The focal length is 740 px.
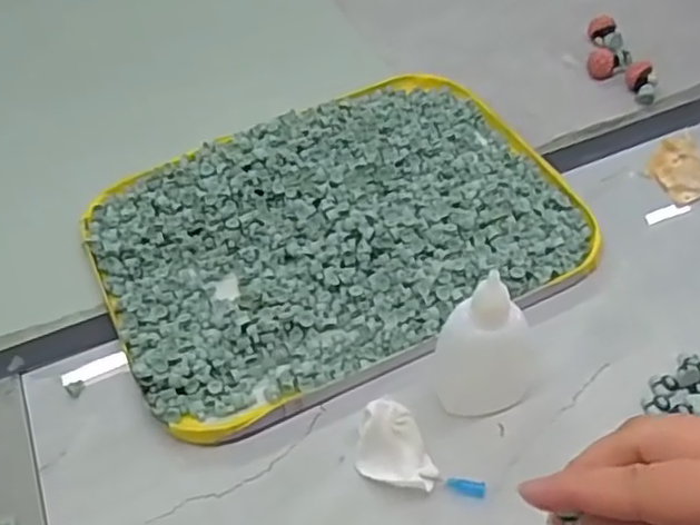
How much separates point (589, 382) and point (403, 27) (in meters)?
0.337

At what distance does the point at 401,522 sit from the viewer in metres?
0.337

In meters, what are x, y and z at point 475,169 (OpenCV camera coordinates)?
(0.078, -0.058, 0.466)

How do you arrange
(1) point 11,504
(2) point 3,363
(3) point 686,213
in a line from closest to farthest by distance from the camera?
(1) point 11,504 → (2) point 3,363 → (3) point 686,213

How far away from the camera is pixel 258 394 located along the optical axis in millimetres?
378

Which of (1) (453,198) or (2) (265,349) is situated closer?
(2) (265,349)

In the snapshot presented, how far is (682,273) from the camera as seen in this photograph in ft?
1.398

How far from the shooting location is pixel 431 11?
611mm

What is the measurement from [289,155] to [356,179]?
0.047 m

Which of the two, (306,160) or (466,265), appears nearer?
(466,265)

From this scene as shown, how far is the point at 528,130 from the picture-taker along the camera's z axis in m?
0.504

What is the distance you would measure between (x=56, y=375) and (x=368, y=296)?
17.7 cm

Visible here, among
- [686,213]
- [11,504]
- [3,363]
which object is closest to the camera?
[11,504]

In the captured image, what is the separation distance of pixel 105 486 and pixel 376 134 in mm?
269

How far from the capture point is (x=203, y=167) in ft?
1.537

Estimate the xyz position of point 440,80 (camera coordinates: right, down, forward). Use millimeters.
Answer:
(64, -129, 527)

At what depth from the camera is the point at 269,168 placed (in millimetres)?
463

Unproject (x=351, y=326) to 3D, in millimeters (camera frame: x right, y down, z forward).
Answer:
(0, 35, 401)

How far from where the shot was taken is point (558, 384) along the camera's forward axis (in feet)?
1.244

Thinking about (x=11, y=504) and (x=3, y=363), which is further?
(x=3, y=363)

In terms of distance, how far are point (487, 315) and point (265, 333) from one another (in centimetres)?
12.7

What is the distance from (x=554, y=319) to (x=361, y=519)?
15.0 centimetres

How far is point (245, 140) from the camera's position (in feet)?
1.571
